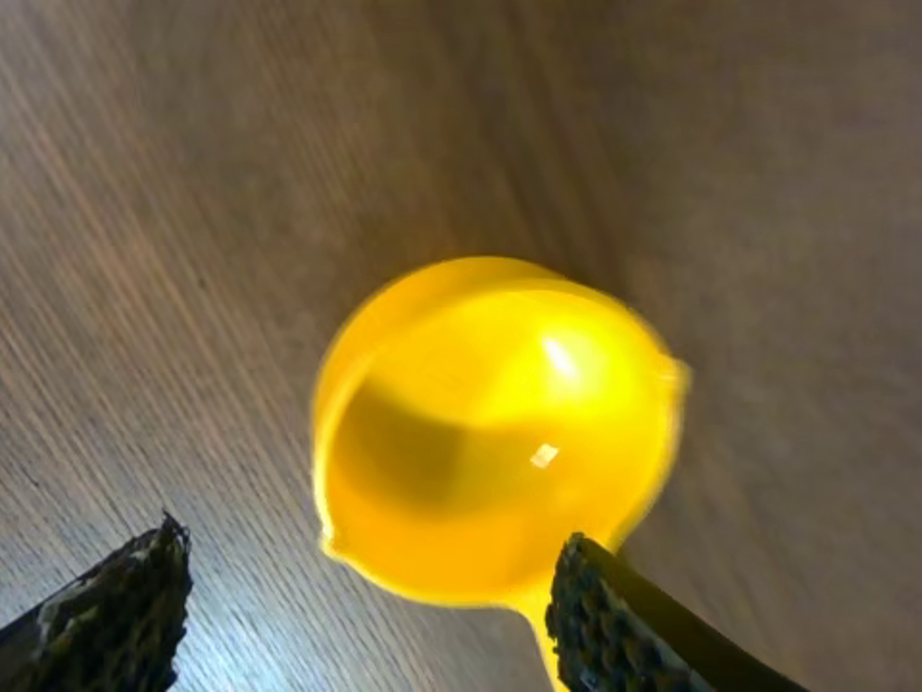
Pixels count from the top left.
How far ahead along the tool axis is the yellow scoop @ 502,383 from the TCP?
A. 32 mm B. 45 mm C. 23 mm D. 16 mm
B.
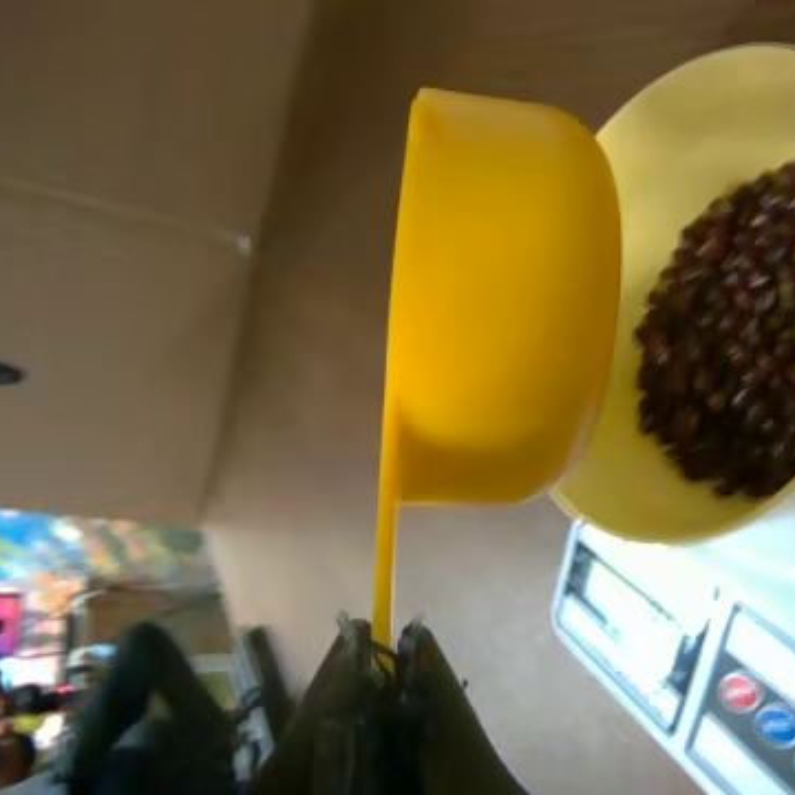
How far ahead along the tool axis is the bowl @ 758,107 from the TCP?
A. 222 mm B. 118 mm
B.
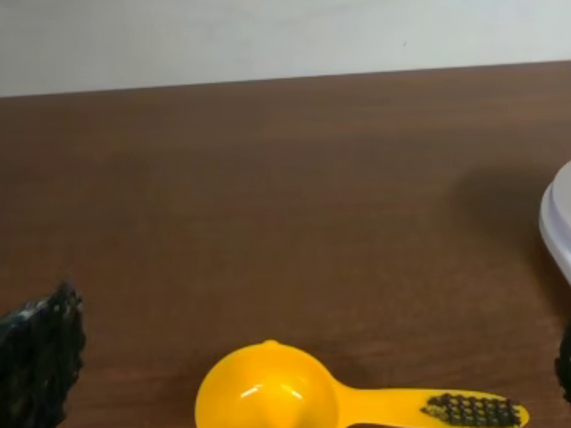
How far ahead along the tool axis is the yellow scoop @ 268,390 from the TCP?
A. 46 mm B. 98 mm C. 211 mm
B.
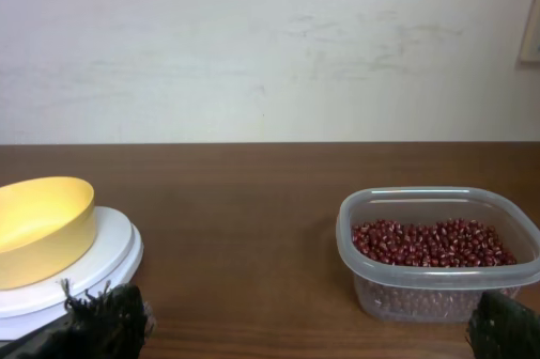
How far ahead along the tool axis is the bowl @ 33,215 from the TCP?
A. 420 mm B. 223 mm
B.
